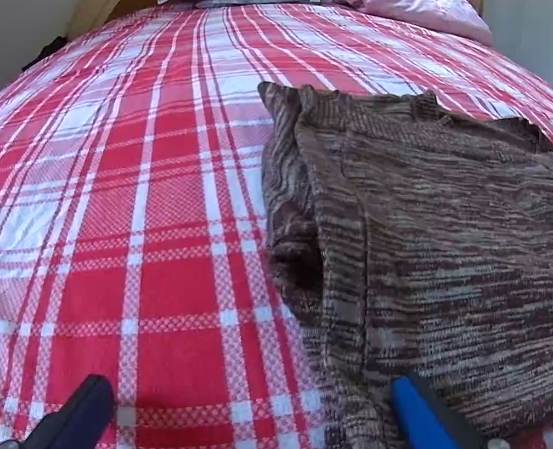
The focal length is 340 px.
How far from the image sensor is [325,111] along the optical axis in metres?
0.224

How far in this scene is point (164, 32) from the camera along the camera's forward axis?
26.04 inches

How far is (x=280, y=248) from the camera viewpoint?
5.12 inches

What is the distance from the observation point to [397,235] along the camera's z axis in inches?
5.74

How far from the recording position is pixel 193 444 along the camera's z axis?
0.291 feet

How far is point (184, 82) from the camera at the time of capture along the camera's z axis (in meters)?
0.326

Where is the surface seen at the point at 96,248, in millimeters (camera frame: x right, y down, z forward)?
(-92, 10, 155)

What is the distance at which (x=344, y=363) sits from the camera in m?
0.105

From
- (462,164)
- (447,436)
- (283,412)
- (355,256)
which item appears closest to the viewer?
(447,436)

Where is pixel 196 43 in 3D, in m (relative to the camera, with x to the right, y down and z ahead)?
(-0.129, -0.320, 0.513)

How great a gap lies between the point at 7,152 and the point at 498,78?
2.544 ft

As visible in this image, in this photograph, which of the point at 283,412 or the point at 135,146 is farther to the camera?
the point at 135,146

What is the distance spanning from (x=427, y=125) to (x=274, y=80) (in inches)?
5.97

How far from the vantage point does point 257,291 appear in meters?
0.136

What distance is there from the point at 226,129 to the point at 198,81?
4.73 inches

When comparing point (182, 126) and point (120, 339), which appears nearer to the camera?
point (120, 339)

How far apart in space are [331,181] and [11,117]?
42.8cm

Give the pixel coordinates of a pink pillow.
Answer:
(420, 4)
